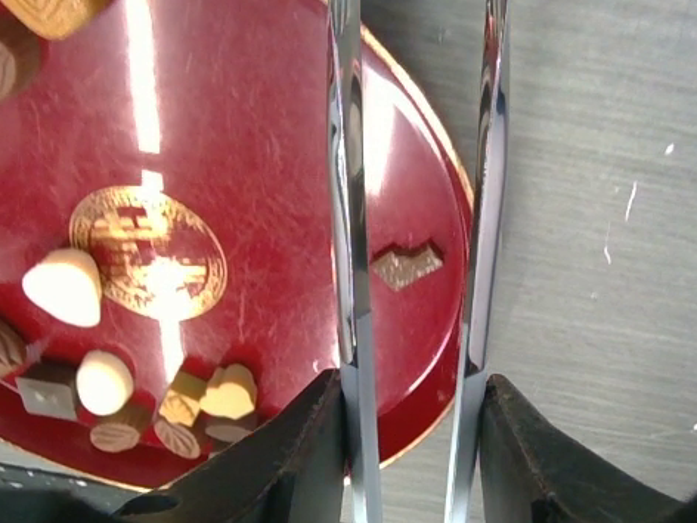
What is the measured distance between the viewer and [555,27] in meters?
0.214

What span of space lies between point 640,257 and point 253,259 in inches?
6.60

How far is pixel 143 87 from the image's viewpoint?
0.252 meters

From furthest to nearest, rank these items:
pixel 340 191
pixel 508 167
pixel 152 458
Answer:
1. pixel 152 458
2. pixel 508 167
3. pixel 340 191

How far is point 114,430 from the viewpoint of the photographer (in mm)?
355

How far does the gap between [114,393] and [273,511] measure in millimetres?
292

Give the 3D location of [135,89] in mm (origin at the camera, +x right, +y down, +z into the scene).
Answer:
(-78, -64, 252)

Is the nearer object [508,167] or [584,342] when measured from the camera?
[508,167]

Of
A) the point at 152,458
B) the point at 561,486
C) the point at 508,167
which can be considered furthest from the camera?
the point at 152,458

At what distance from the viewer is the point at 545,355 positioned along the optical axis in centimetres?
29.9

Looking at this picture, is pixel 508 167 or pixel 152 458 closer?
pixel 508 167

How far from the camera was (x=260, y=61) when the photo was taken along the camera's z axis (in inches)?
9.35

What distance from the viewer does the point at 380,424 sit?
1.099 ft

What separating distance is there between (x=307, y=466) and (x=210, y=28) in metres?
0.183

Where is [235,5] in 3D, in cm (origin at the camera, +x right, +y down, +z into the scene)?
(-3.7, -8.6, 22.7)

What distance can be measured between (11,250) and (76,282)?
0.043 m

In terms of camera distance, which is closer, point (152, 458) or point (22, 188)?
point (22, 188)

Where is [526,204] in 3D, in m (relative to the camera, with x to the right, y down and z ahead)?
(0.072, -0.023, 0.254)

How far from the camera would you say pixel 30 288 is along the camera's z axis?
0.295 metres

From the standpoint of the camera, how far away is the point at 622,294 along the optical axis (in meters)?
0.271

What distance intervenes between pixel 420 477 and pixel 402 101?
0.232 metres

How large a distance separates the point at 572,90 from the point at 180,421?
0.249 m

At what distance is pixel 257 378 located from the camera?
335mm
